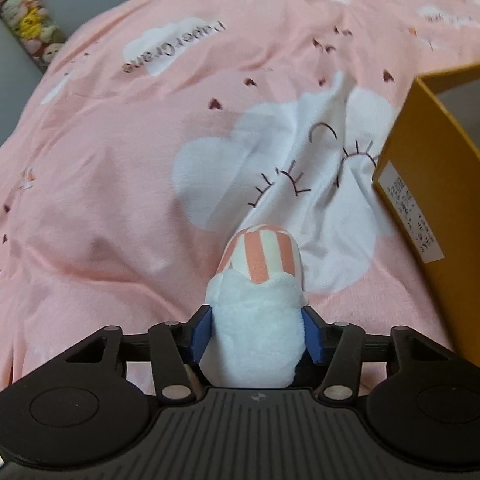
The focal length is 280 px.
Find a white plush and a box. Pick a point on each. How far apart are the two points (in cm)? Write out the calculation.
White plush: pixel (257, 332), depth ≈ 13.0 cm
Box: pixel (452, 229), depth ≈ 11.6 cm
Offset in the image plane ≈ 11.3 cm
Depth offset = 13.0 − 11.6 = 1.4 cm
Distance = √(offset in the image plane² + depth offset²) = √(11.3² + 1.4²) = 11.4 cm
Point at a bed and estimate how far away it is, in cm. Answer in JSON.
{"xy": [109, 166], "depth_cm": 17.4}
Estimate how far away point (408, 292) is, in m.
0.180
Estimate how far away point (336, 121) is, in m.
0.190
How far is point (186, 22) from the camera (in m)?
0.339
